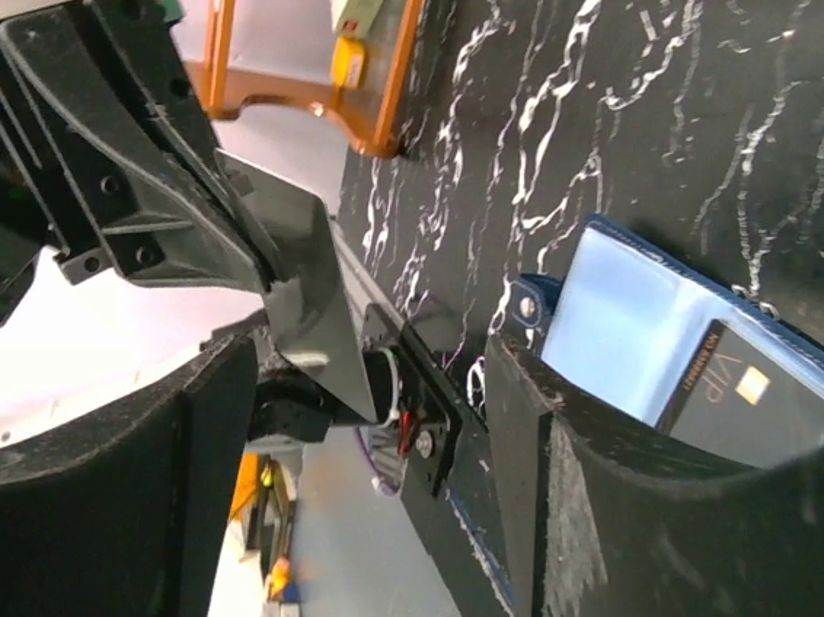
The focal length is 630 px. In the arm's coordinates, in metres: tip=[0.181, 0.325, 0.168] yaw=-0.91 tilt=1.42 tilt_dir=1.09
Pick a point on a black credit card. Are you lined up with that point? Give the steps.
Black credit card: pixel (743, 412)
Going straight down, the gripper lands at: (793, 364)
Error right in the image ≈ -0.020 m
Error up in the image ≈ -0.015 m
Image right, in the arm's axes = (cos(yaw), sin(yaw)) = (cos(-0.91), sin(-0.91)) = (0.614, -0.790)
Image up, in the arm's axes = (-sin(yaw), cos(yaw)) = (0.790, 0.614)
Move = error right × image right + error up × image up = -0.020 × (0.614, -0.790) + (-0.015) × (0.790, 0.614) = (-0.024, 0.007) m
Target = tip + move = (0.181, 0.325) + (-0.024, 0.007) = (0.157, 0.332) m
Length of the move = √((-0.024)² + 0.007²) = 0.025 m
Lined up (within 0.02 m)? 0.025 ≥ 0.02, so no
